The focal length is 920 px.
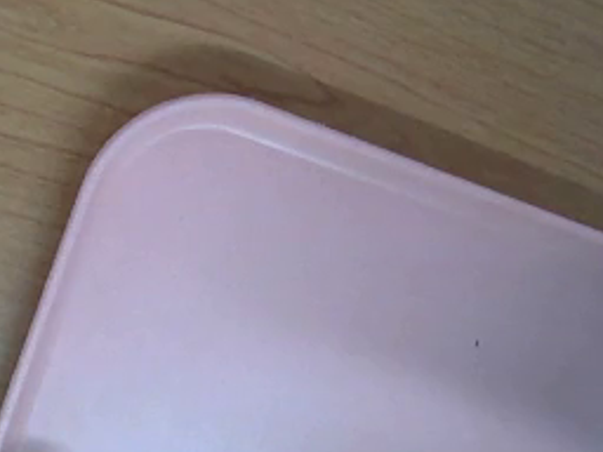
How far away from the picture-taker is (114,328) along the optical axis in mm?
242

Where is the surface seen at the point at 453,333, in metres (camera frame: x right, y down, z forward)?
(0.042, 0.030, 0.271)

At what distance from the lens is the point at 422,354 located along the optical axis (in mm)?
270

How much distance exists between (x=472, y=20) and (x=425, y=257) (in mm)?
66

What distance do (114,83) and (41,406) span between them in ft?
0.289

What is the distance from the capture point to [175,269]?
24.4cm

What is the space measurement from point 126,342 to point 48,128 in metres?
0.061

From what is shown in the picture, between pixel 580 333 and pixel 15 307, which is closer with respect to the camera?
pixel 15 307

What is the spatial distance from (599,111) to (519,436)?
9.8 cm

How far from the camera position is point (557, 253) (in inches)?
10.79

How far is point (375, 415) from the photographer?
0.270 meters

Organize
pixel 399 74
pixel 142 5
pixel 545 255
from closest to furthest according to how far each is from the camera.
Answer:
pixel 142 5 → pixel 399 74 → pixel 545 255

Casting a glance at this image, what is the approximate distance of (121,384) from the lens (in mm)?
247

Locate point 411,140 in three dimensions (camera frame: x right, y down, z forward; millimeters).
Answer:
(29, -24, 257)

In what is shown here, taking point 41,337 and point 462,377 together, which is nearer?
point 41,337

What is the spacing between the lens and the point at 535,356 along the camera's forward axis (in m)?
0.281

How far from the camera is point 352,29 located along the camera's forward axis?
24.6 centimetres

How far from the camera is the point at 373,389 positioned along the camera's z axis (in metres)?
0.268

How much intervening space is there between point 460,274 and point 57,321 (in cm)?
11.3

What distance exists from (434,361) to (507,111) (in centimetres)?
7.3

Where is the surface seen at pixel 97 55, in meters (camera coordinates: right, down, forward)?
(-0.052, -0.043, 0.228)

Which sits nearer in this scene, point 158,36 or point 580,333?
point 158,36

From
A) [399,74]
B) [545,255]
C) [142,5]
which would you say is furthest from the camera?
[545,255]
